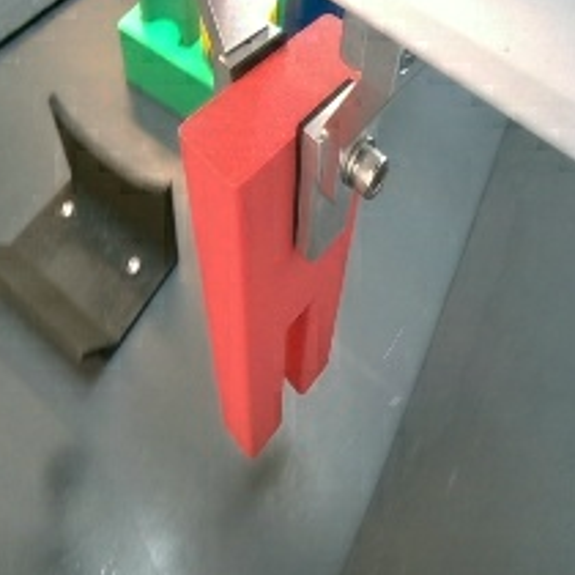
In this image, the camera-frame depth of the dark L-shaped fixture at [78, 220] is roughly 14.3 inches.
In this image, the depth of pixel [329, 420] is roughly 13.0 inches.
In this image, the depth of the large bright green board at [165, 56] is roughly 15.7 inches.
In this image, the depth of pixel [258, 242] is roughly 5.0 inches.
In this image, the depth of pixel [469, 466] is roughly 10.8 inches.
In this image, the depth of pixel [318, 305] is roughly 7.7 inches.
